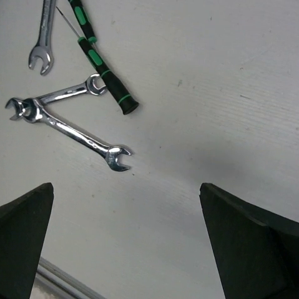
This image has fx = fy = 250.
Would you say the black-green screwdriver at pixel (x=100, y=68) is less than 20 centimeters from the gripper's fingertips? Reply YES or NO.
YES
